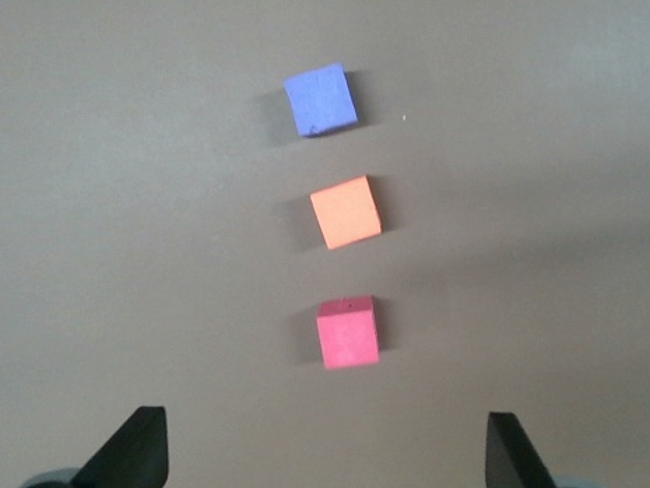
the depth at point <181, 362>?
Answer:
66.7 centimetres
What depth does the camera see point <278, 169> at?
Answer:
62.0 centimetres
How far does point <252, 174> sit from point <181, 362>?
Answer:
24.5 centimetres
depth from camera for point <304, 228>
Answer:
62.9 centimetres
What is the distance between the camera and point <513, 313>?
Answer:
62.6 centimetres
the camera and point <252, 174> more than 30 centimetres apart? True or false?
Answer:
true
